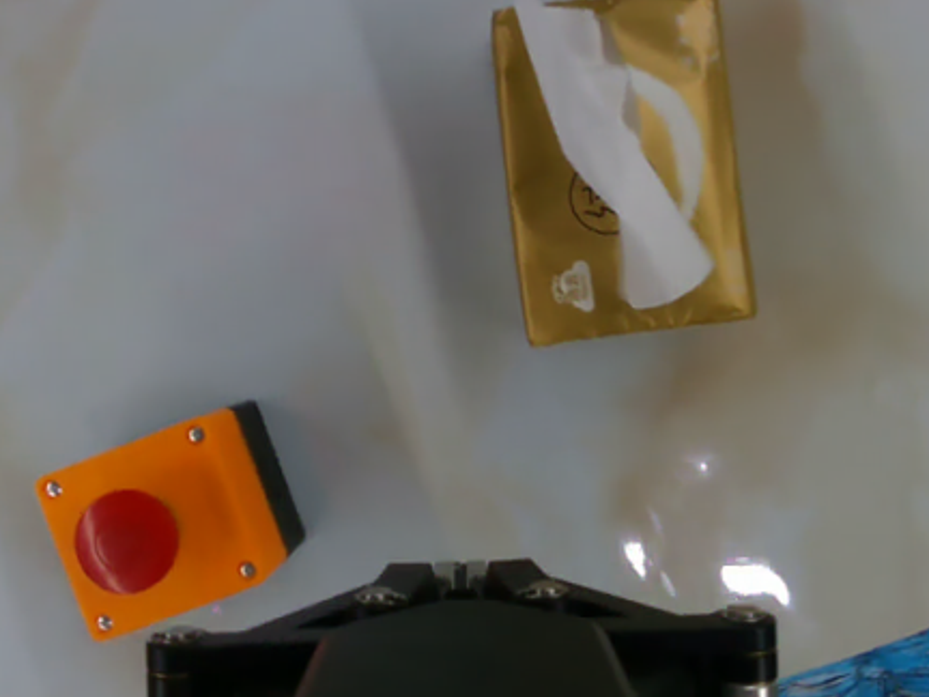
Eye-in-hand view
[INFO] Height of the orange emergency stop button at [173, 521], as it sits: 3.4 inches.
